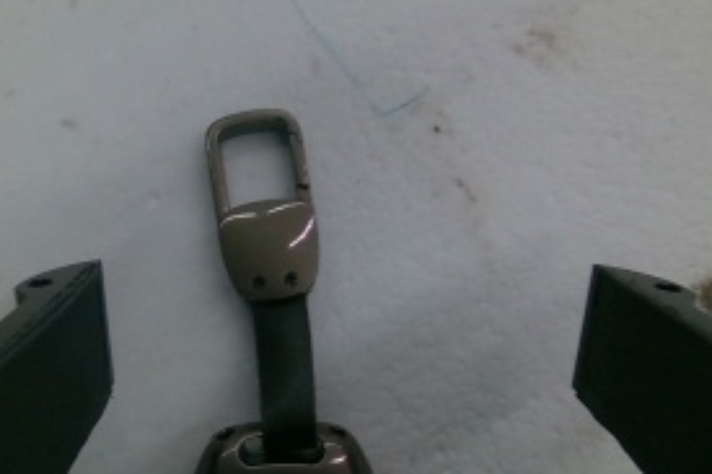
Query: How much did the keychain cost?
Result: The photo can't show that.
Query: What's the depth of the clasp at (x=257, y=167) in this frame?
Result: about 12.8 cm
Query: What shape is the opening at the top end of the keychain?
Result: It is roughly a rectangle with rounded corners.
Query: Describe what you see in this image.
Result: A keychain with a shiny metal clip and a dark strap lies on a whitish, slightly stained surface between two dark gripper fingers.
